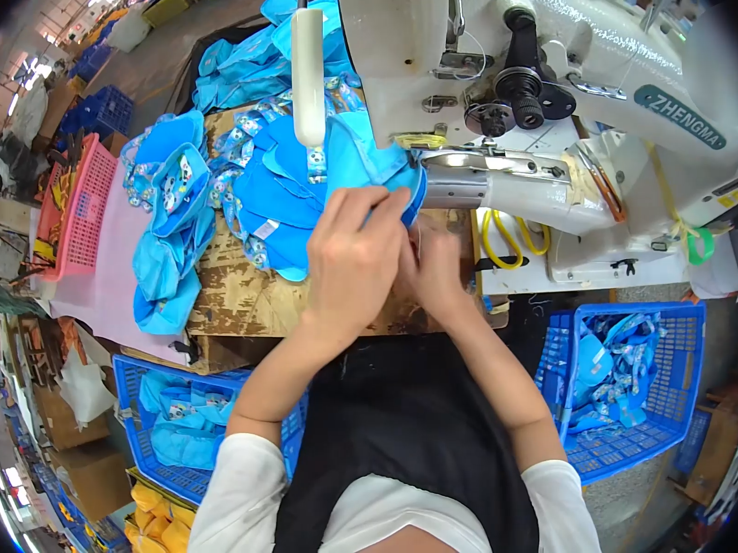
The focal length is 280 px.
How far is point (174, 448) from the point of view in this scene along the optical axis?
0.665 metres

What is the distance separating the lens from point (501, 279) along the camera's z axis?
412mm

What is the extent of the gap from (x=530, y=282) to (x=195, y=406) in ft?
3.434

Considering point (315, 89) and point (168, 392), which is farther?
point (168, 392)

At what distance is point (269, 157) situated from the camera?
1.625 ft

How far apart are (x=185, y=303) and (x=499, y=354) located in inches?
22.28

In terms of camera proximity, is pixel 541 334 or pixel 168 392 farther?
pixel 168 392

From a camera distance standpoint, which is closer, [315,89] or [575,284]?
[315,89]

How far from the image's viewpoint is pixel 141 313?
0.485m

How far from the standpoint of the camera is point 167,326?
478 mm

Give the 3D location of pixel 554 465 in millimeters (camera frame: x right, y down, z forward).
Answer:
(208, 209, 211)

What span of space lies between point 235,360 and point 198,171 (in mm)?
444

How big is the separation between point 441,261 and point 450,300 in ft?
0.153

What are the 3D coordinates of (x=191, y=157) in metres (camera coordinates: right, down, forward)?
(-0.347, -0.236, 0.442)

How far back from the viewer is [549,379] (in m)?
0.576

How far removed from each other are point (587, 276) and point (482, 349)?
0.263m

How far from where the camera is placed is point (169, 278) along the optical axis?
1.530 feet

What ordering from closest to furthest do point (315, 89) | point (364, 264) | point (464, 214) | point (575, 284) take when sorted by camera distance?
point (315, 89) → point (364, 264) → point (575, 284) → point (464, 214)

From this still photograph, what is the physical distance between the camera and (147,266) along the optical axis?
489 mm

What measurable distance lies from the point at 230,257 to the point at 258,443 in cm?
39.6

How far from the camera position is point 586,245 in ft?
0.951

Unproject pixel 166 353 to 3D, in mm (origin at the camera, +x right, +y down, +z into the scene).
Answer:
(-488, 187, 538)

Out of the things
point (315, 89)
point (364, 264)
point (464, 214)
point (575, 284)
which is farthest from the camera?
point (464, 214)
